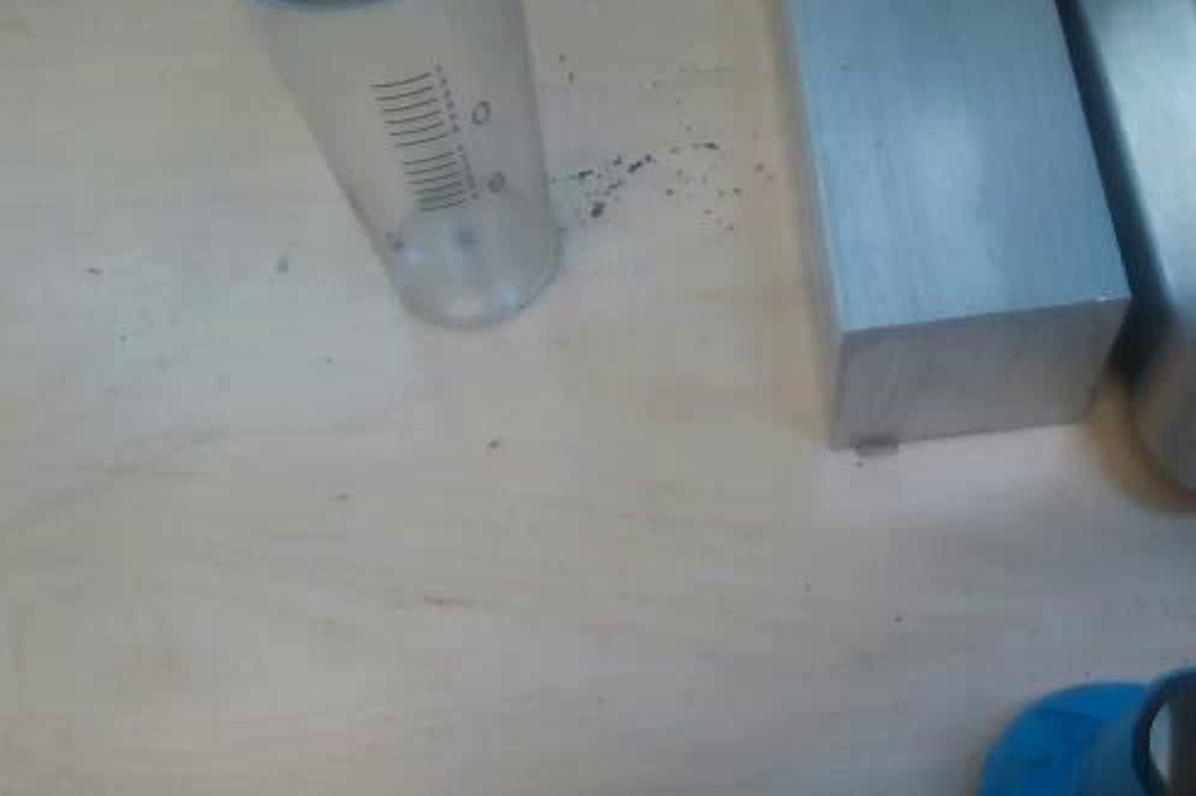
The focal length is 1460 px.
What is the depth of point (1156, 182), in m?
0.267
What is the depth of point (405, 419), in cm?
32.9
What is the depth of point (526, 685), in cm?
30.0
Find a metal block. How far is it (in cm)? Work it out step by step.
Pixel: (972, 277)
Edges: (813, 153), (1085, 124)
Size in pixels = sqrt((1085 - 813)^2 + (153 - 124)^2) = 274 px
Actual size: about 4.9 cm
Distance = focal length * actual size / size in pixels = 1460 * 4.9 / 274 = 26.1 cm
